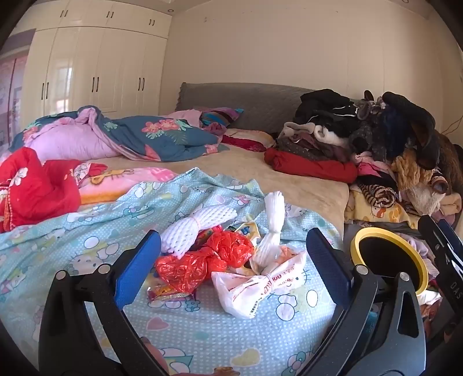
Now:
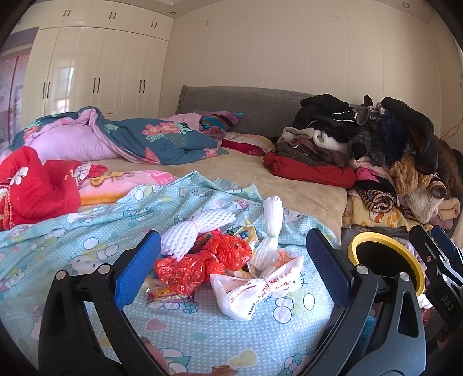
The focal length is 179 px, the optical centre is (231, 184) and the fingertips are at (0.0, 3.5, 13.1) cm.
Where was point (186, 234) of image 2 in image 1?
[186, 231]
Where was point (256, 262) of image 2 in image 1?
[258, 259]
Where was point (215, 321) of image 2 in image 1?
[217, 319]
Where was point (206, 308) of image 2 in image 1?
[208, 306]
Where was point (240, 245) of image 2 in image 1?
[242, 241]
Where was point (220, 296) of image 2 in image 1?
[222, 294]
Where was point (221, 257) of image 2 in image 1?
[223, 254]
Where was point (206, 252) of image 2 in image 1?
[207, 249]
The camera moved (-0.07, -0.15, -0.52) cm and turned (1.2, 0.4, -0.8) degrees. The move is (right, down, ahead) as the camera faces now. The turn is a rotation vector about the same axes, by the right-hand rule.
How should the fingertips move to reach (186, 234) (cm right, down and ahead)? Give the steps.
In image 1: (186, 231)
Lens distortion: small
Corrected for the turn = (186, 231) rotated by (-1.2, -0.4, 0.8) degrees = (184, 234)
Parallax in x = 184 − 186 = -2 px, too small to triangulate
Estimated depth ≈ 26.2 cm
Right of the camera ≈ -6.9 cm
Down from the camera ≈ 7.8 cm
Offset = (right, down, depth) − fingertips = (-6.9, 7.8, 26.2) − (0.0, 3.5, 13.1) = (-6.9, 4.3, 13.1) cm
Between the fingers? no
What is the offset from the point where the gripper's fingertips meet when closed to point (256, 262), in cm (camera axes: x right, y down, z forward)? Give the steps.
In image 1: (258, 259)
Lens distortion: small
Corrected for the turn = (258, 259) rotated by (-1.2, -0.4, 0.8) degrees = (256, 264)
Parallax in y = 264 − 262 = 2 px, too small to triangulate
Estimated depth ≈ 29.2 cm
Right of the camera ≈ 4.5 cm
Down from the camera ≈ 13.9 cm
Offset = (right, down, depth) − fingertips = (4.5, 13.9, 29.2) − (0.0, 3.5, 13.1) = (4.5, 10.4, 16.1) cm
Between the fingers? no
